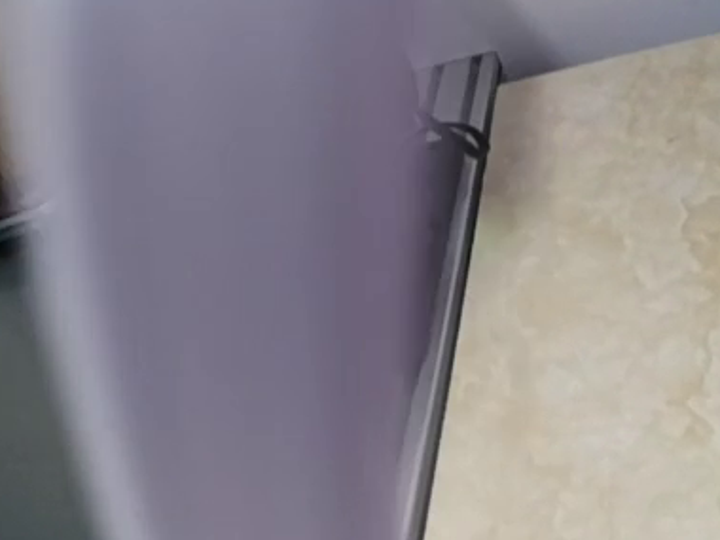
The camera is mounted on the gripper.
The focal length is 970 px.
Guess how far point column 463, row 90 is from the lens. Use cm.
It's roughly 69.0 centimeters from the lens.
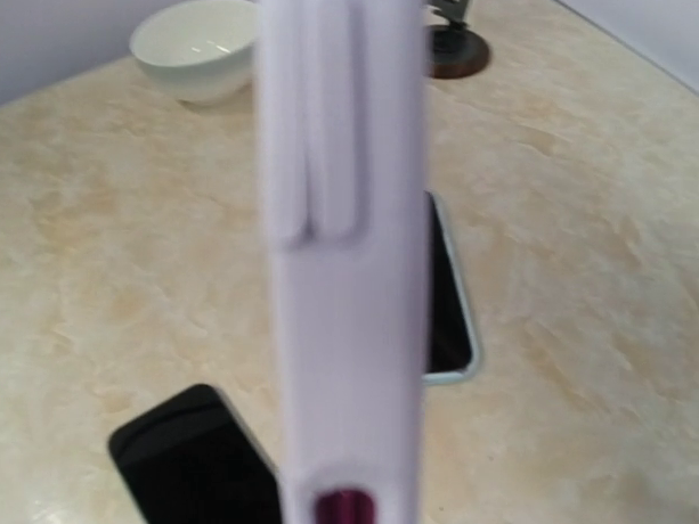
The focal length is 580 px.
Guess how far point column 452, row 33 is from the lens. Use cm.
It's roughly 54.6 centimeters from the lens.
